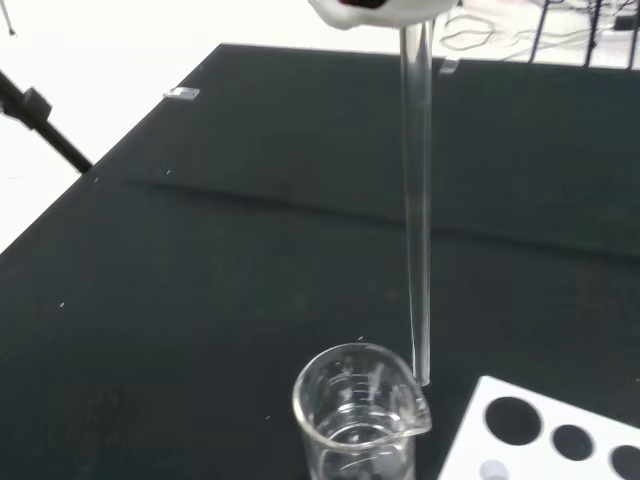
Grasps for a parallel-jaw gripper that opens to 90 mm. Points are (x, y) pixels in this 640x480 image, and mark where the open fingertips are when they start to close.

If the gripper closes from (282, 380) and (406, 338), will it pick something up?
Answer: No

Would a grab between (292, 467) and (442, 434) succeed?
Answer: Yes

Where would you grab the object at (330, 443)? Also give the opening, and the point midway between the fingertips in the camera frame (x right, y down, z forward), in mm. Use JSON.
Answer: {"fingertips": [[284, 430], [440, 413]], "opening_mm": 90, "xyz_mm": [22, 104, 352]}

